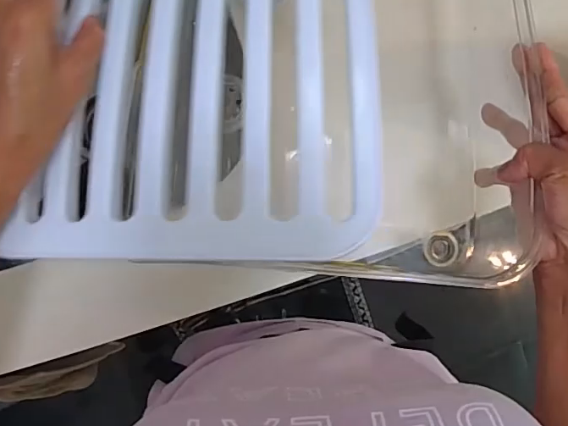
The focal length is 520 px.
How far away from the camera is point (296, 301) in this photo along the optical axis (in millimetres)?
1280

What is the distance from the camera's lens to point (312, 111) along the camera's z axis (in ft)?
0.874

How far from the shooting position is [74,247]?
0.261 m

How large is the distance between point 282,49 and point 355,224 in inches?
4.02

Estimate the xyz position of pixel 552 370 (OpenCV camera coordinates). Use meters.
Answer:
(0.174, 0.099, 0.293)

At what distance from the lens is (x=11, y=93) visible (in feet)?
0.726

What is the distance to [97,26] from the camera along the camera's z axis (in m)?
0.278

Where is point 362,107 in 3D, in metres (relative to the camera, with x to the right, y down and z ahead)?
(0.040, -0.054, 0.262)

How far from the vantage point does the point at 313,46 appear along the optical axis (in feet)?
0.894

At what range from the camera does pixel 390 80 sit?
0.477m

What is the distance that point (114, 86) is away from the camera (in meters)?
0.276

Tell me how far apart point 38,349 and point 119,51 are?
29.9 cm

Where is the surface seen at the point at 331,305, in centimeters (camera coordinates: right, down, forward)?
(12.0, 23.1, 129.1)

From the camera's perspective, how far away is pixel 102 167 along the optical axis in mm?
269

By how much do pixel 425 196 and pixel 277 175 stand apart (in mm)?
245
